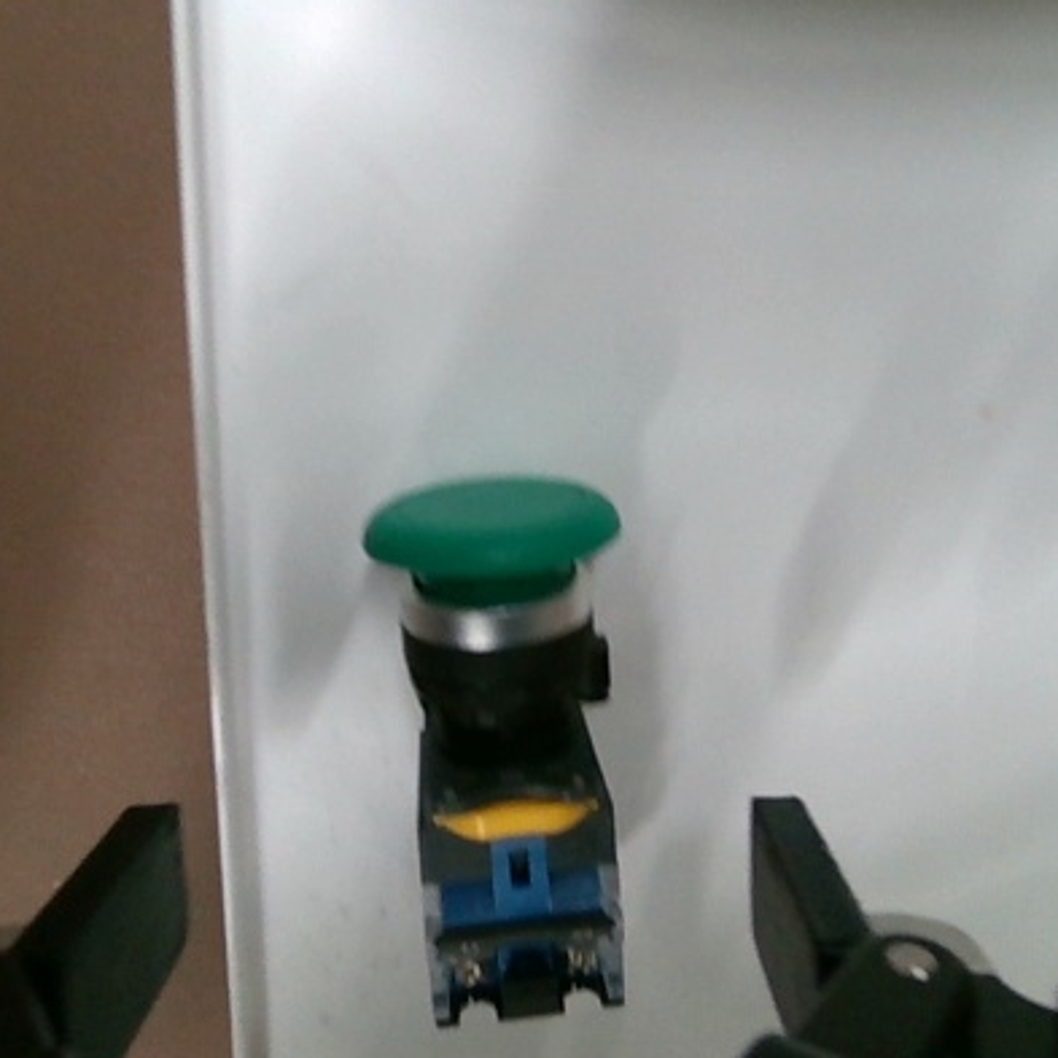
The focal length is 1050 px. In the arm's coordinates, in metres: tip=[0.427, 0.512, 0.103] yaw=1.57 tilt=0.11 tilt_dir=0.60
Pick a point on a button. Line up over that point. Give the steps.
Button: at (494, 709)
Where the gripper would land: (463, 693)
Offset right in the image ≈ 0.006 m
Offset up in the image ≈ -0.004 m
Image right, in the arm's axes = (cos(yaw), sin(yaw)) = (cos(1.57), sin(1.57)) = (0.001, 1.000)
Image up, in the arm's axes = (-sin(yaw), cos(yaw)) = (-1.000, 0.001)
Move = offset right × image right + offset up × image up = 0.006 × (0.001, 1.000) + (-0.004) × (-1.000, 0.001) = (0.004, 0.006) m
Target = tip + move = (0.427, 0.512) + (0.004, 0.006) = (0.431, 0.518) m
Length of the move = √(0.004² + 0.006²) = 0.007 m
Lined up before the move (within 0.02 m)? 0.007 < 0.02, so yes
